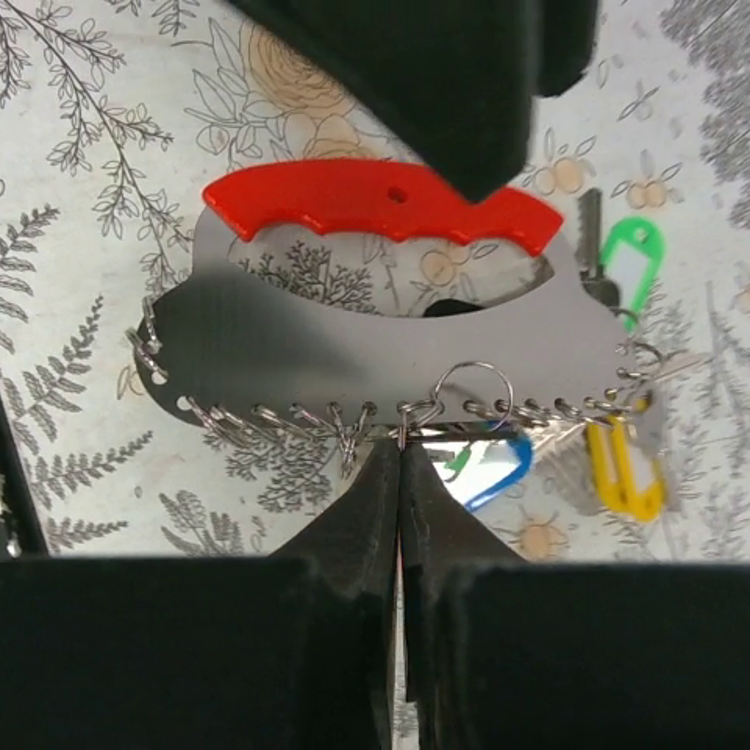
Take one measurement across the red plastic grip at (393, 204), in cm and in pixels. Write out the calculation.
Actual size ≈ 11.5 cm
Endpoints: (203, 194), (557, 213)
Size in the image = √((557 - 203)² + (213 - 194)²) = 355 px
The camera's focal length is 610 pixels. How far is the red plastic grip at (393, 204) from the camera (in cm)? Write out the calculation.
Distance = focal length × actual size / size in the image = 610 × 11.5 / 355 = 19.8 cm
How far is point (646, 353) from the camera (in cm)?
22.6
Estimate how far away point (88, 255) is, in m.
0.18
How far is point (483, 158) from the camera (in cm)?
8.5
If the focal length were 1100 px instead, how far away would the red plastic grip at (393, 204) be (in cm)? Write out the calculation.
Distance = focal length × actual size / size in the image = 1100 × 11.5 / 355 = 35.6 cm
